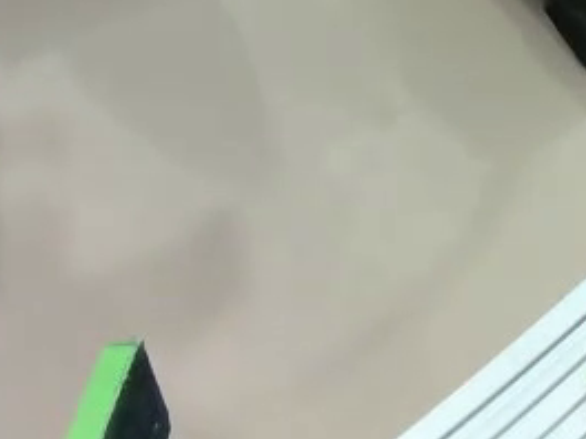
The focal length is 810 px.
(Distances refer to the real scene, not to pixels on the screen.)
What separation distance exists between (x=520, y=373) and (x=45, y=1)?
45.5 cm

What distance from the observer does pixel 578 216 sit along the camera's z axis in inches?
18.40

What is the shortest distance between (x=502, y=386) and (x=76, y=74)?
1.361ft

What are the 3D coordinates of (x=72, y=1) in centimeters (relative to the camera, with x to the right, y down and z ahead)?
(-10.9, -10.3, 37.1)

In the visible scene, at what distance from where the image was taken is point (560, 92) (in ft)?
1.507

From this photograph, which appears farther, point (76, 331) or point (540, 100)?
point (540, 100)

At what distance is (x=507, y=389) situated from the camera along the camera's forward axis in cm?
61.7

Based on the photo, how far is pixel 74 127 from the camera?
0.375 m

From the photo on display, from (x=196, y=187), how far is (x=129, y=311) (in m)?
0.069

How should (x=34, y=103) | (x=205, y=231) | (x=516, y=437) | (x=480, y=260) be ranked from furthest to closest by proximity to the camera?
1. (x=516, y=437)
2. (x=480, y=260)
3. (x=205, y=231)
4. (x=34, y=103)

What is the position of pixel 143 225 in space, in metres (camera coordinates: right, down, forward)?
(-0.073, 0.004, 0.388)

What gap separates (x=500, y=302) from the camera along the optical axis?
0.452 m

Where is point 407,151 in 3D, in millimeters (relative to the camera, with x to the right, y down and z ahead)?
(61, -36, 430)

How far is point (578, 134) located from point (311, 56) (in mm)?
175

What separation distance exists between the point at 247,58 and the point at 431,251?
0.475 feet

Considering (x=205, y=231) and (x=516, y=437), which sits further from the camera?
(x=516, y=437)

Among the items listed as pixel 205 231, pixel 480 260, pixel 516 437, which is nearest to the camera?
pixel 205 231

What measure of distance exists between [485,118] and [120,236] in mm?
211

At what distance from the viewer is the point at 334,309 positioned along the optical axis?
421 mm

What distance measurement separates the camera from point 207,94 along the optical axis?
39.5 centimetres

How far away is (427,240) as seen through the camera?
1.430 ft

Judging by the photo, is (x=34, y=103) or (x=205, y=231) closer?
(x=34, y=103)

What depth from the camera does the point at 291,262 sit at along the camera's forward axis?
0.413 m
